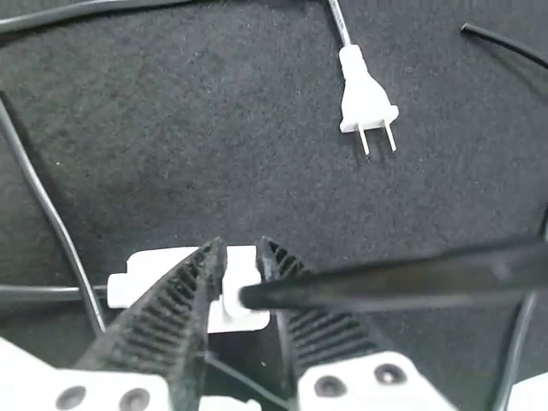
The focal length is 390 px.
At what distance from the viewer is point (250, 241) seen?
0.16 meters

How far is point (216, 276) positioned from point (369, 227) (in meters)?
0.09

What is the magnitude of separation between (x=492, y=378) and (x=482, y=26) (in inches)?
6.80

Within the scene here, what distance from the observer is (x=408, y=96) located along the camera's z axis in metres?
0.19

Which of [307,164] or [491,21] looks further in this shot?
[491,21]

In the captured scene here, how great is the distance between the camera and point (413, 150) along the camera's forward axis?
0.18m

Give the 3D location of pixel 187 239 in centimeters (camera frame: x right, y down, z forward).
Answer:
(-3.3, 1.6, 15.5)

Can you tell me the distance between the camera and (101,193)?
15.1 centimetres

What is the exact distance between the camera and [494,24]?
0.672ft

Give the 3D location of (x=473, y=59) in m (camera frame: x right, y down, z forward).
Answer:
(0.103, -0.071, 0.198)

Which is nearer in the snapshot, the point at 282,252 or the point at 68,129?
the point at 282,252

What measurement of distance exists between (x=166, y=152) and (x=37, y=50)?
0.07m

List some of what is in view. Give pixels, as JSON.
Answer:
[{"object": "short white socket block", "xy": [154, 277]}]

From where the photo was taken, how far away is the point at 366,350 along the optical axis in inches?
3.22

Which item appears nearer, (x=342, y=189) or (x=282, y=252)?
(x=282, y=252)

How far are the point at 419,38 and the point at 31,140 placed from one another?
0.18 m

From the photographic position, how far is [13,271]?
5.53 inches

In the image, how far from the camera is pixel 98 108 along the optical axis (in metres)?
0.16
